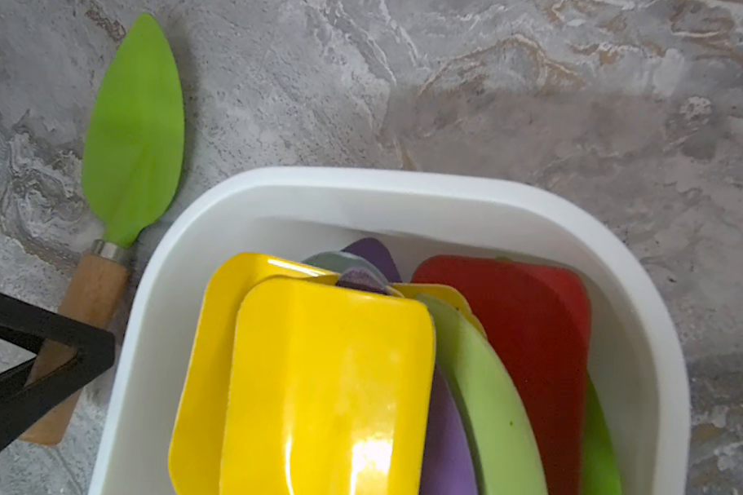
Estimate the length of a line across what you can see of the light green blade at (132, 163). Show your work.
Actual size ≈ 11.2 cm
Edge pixels: (125, 246), (146, 13)
Size in pixels = √((146 − 125)² + (246 − 13)²) = 234 px
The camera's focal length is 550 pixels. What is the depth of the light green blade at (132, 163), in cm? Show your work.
Distance from the camera = focal length × actual size / size in pixels = 550 × 11.2 / 234 = 26.3 cm
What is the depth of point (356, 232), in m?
0.197
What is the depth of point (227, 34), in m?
0.279
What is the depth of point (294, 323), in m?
0.132
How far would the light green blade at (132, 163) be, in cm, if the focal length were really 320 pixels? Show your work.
Distance from the camera = focal length × actual size / size in pixels = 320 × 11.2 / 234 = 15.3 cm
